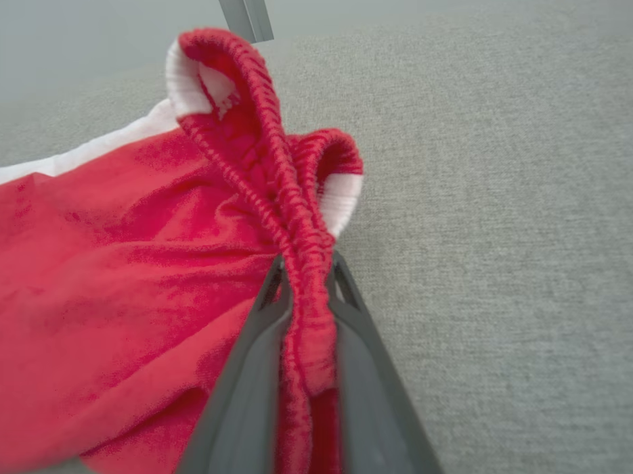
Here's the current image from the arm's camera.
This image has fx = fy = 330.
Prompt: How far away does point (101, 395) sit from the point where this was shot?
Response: It's about 10.4 centimeters away.

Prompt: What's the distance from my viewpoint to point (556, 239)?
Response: 12.4 centimeters.

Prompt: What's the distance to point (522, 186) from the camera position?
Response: I'd say 14.0 centimeters.

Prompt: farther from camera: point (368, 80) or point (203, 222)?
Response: Point (368, 80), by depth.

